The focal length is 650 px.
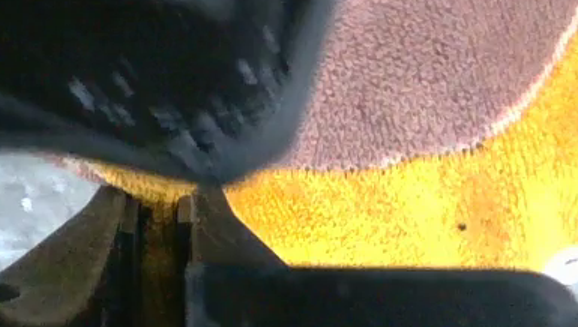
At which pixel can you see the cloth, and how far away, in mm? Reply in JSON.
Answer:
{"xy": [509, 38], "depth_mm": 155}

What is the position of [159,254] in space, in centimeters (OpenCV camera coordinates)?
(-1.8, 1.2, 9.0)

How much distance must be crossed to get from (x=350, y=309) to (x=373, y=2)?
0.127 metres

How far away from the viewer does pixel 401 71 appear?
0.156 metres

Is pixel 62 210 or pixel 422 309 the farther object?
pixel 62 210

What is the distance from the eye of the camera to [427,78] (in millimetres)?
156

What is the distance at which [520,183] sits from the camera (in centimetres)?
16.5

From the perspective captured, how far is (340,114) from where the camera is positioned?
0.518ft

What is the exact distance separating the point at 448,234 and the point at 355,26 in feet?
0.179

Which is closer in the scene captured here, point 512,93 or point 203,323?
point 203,323

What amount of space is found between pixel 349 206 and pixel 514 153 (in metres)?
0.041

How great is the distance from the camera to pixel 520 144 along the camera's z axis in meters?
0.162

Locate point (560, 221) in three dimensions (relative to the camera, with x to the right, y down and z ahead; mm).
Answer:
(64, 13, 168)

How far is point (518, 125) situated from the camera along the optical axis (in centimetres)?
16.1

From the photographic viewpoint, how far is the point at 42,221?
15.5 cm

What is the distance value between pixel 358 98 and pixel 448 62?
0.022 meters

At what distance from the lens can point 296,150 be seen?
0.161 metres
